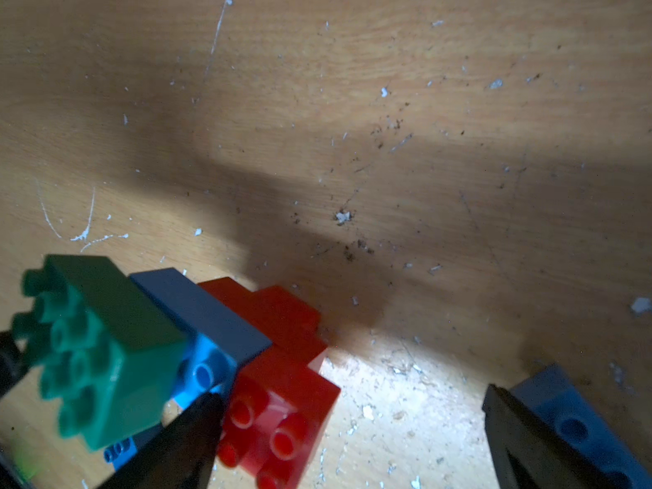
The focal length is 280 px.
Which side edge of the frame is the loose light blue brick located at (582, 427) closest to: left or right?
Answer: Right.
Sorting the loose light blue brick located at (582, 427) and the long green brick located at (115, 336) by pixel row counted from the top, largest first, which ends up first in the list: the loose light blue brick located at (582, 427) or the long green brick located at (115, 336)?
Answer: The loose light blue brick.
If you subtract the horizontal image position of the long green brick located at (115, 336) from that of the loose light blue brick located at (582, 427), measured from the left edge, is the result positive?
Answer: Yes.
If this photo were flipped upside down, would the loose light blue brick located at (582, 427) appear above the long green brick located at (115, 336)?
Answer: Yes.
